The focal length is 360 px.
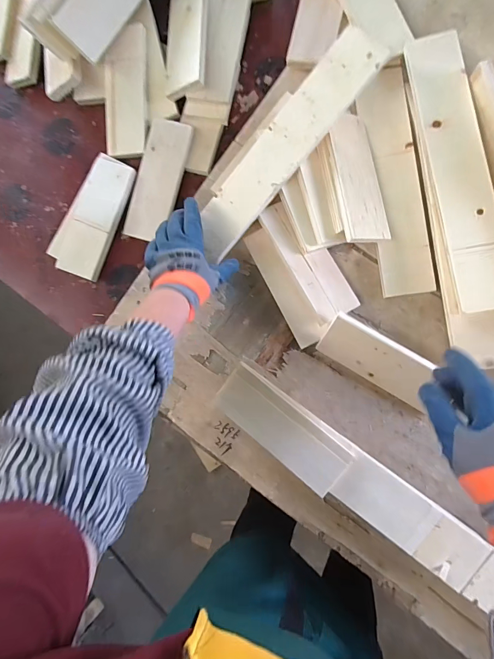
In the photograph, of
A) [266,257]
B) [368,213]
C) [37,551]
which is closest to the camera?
[37,551]

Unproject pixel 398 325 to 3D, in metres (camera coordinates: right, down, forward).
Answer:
(0.225, -0.005, 0.529)

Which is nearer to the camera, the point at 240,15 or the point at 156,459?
the point at 240,15

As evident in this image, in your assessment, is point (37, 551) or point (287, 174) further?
point (287, 174)

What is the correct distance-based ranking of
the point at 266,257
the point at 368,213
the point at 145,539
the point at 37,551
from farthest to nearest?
the point at 145,539 > the point at 266,257 > the point at 368,213 > the point at 37,551

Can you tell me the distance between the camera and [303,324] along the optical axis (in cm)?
53.8

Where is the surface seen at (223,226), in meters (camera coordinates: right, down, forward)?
(-0.036, -0.156, 0.539)

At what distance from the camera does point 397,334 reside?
0.53m

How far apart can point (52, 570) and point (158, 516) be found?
1.23 meters

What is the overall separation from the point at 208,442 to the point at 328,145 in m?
0.48

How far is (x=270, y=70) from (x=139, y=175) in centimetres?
28.5

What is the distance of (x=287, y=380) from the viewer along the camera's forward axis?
553 mm

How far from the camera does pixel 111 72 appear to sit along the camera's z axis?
585mm

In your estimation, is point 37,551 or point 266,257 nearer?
point 37,551

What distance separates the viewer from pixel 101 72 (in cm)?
58.9

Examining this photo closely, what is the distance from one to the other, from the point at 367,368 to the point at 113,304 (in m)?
0.42

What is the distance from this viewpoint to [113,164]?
591 millimetres

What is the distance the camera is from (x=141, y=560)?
4.094 ft

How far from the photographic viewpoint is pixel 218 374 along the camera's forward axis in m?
0.57

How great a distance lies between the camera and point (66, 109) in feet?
2.06

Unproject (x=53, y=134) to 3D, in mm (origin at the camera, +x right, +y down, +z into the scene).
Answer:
(-342, -346, 630)

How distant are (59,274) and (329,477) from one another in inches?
21.18

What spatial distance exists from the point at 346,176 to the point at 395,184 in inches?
3.60
